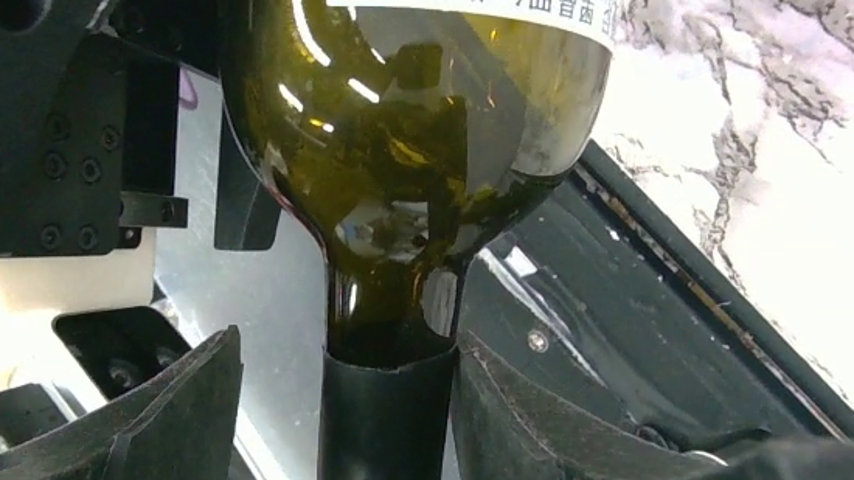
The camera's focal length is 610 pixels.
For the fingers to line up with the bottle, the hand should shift 1.3 cm right.
